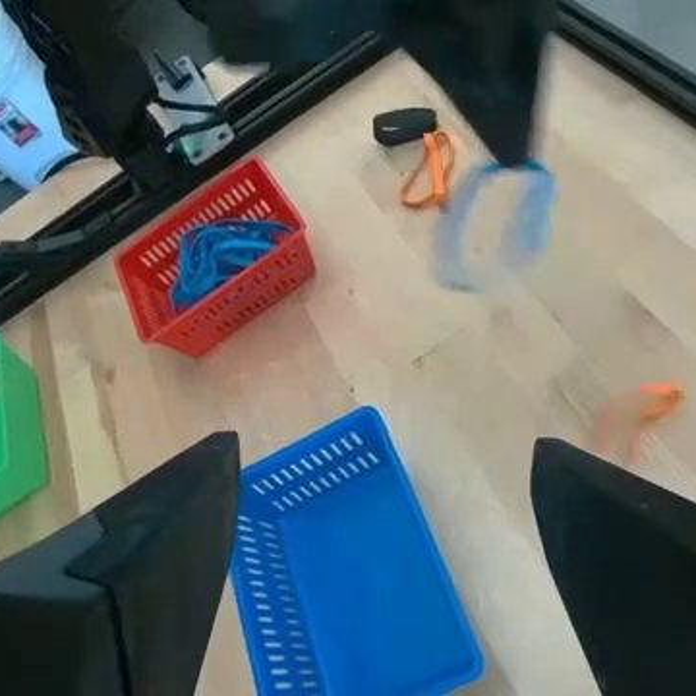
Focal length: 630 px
In the eye-in-hand camera, the up/down gap between the gripper's aim and the blue basket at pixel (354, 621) is 0.221m down.
The along-axis distance from the fingertips to the blue basket works out to 0.192m.
